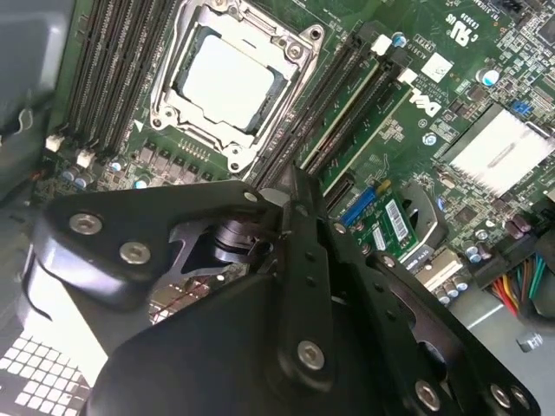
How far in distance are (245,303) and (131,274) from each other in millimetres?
26

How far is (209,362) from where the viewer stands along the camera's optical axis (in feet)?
0.20

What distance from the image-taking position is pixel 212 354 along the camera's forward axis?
0.06 meters

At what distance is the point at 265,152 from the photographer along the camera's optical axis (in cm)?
22.2

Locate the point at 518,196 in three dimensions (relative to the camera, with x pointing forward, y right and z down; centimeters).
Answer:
(22.8, 16.2, -0.6)

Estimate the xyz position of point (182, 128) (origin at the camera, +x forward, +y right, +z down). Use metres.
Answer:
(0.213, -0.058, -0.048)

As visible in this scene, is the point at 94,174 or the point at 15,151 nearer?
the point at 15,151

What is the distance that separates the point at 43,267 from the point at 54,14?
0.557 feet

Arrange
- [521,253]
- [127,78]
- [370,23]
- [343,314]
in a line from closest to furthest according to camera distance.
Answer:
[343,314]
[370,23]
[127,78]
[521,253]

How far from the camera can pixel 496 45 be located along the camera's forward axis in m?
0.18

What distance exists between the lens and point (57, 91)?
0.21m

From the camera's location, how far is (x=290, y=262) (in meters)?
0.09

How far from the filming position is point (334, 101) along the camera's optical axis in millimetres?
201

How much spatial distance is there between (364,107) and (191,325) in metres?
0.17

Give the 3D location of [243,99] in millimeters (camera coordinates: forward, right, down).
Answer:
(199, -19, -61)

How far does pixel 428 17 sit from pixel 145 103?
16.7 cm

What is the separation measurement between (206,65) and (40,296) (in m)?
0.15

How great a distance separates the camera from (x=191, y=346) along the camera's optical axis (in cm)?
6.4

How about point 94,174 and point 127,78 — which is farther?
point 94,174

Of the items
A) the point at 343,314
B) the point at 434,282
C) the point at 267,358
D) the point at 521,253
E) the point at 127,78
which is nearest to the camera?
the point at 267,358

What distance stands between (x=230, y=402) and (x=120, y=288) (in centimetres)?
3.1

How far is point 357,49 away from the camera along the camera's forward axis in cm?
17.9

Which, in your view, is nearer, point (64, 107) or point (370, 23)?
point (370, 23)
